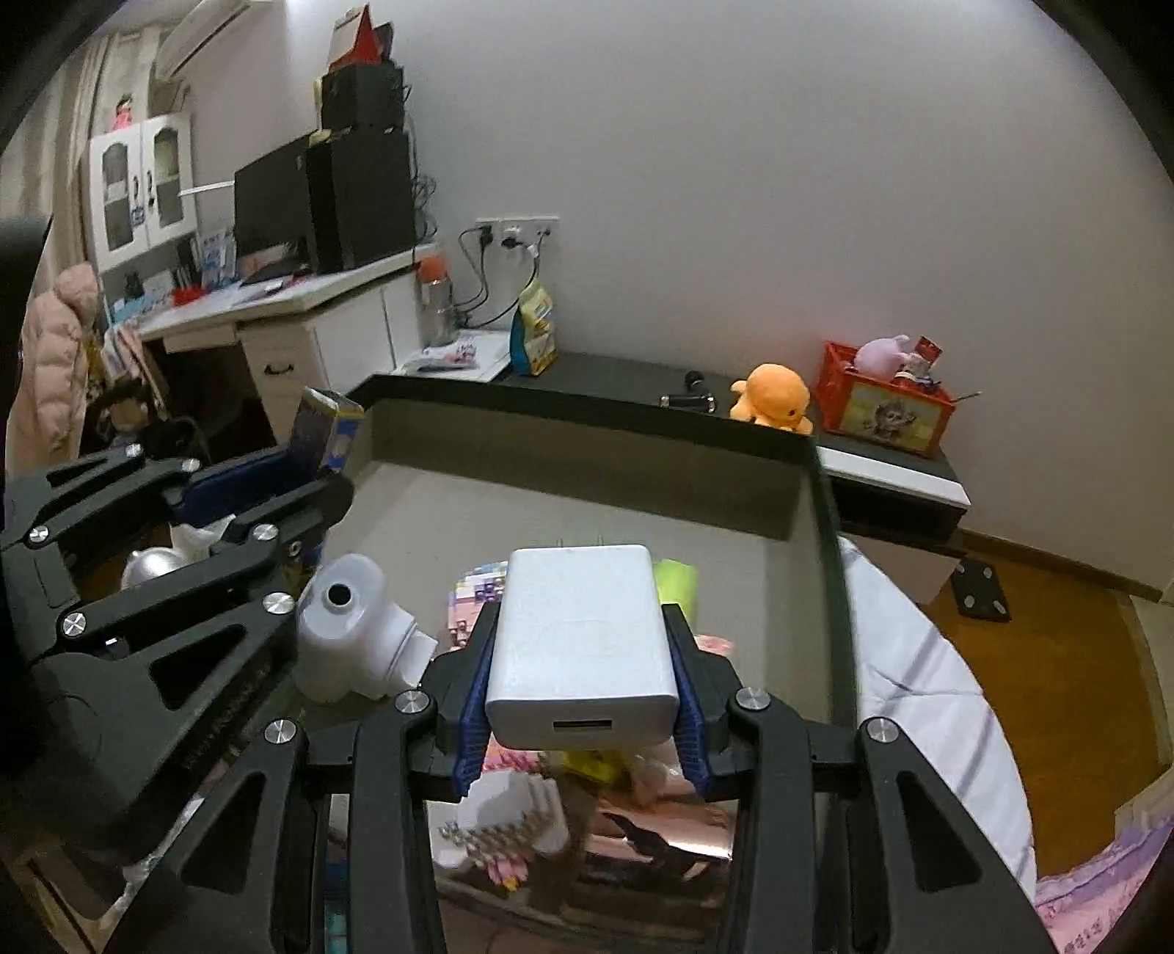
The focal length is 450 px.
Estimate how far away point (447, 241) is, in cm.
111.3
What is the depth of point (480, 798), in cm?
11.2
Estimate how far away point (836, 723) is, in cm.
11.3
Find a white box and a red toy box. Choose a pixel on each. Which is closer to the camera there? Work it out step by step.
White box: pixel (580, 674), depth ≈ 8.6 cm
Red toy box: pixel (858, 405), depth ≈ 87.2 cm
Depths: 8.6 < 87.2
Answer: white box
